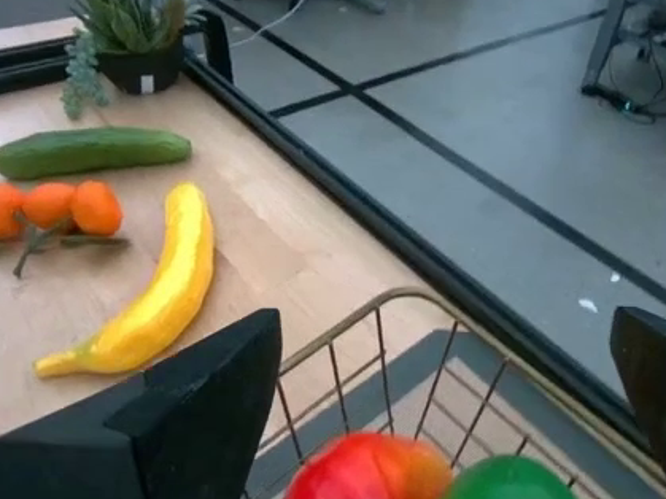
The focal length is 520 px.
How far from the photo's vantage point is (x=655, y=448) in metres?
0.085

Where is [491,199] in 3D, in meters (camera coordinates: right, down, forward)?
(0.578, -0.182, 1.804)

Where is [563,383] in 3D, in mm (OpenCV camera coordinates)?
(155, 90, 329)

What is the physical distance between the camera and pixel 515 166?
195.8 cm

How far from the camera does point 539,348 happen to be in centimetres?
34.4

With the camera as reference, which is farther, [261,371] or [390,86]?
[390,86]

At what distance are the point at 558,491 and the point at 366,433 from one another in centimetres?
8.7

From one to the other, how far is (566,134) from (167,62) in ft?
6.461

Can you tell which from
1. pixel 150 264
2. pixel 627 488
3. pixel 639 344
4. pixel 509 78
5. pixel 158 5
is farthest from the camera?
pixel 509 78

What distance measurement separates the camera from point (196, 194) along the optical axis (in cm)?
44.1

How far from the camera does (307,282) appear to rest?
41.1 centimetres

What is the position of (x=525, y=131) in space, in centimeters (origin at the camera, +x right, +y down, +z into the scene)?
(83.8, -51.7, 214.0)

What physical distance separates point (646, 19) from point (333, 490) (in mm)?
2952

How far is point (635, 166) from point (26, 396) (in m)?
2.208

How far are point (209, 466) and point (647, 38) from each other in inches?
114.87

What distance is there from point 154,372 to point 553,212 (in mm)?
1871

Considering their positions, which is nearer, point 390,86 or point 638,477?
point 638,477

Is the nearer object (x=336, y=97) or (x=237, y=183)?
(x=237, y=183)

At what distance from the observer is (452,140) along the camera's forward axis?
6.789 ft

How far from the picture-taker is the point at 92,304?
39.9cm

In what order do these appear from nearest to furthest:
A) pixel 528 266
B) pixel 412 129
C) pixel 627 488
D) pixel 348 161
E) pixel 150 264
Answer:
1. pixel 627 488
2. pixel 150 264
3. pixel 528 266
4. pixel 348 161
5. pixel 412 129

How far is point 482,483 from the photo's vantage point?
19.3cm

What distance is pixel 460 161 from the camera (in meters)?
1.969
